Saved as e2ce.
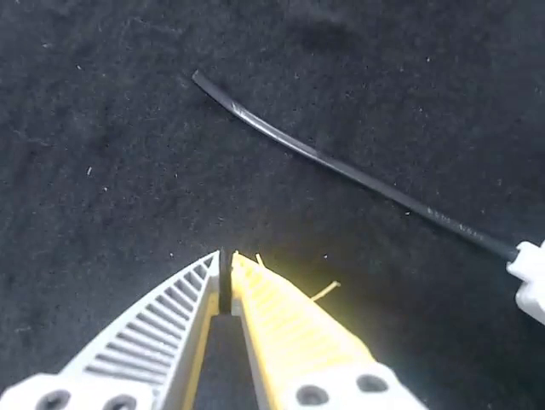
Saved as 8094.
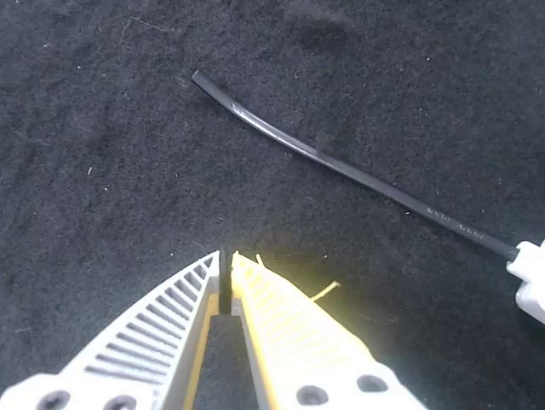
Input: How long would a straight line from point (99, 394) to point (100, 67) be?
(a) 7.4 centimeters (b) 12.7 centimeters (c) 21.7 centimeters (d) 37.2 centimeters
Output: b
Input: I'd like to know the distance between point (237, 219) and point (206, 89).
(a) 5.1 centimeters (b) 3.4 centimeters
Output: a
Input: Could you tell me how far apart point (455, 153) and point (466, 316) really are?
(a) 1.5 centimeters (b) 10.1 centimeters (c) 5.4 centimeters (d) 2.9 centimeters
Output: c
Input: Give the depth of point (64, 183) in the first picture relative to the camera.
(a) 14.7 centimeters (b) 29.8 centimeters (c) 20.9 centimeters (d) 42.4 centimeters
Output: a
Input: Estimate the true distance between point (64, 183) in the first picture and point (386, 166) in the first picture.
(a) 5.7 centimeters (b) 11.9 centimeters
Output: b
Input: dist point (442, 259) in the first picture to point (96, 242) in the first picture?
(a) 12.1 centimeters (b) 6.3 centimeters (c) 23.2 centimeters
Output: a
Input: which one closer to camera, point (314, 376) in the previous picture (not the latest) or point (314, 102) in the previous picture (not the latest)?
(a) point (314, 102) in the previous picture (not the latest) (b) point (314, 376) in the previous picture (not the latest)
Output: b
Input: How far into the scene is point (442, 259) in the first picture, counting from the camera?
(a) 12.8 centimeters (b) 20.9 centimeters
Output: a
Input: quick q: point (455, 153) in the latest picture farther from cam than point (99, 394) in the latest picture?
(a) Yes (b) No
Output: a
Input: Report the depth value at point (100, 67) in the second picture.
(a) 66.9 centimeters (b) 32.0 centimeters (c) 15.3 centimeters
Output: c
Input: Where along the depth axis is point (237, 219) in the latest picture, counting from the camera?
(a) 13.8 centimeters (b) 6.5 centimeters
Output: a
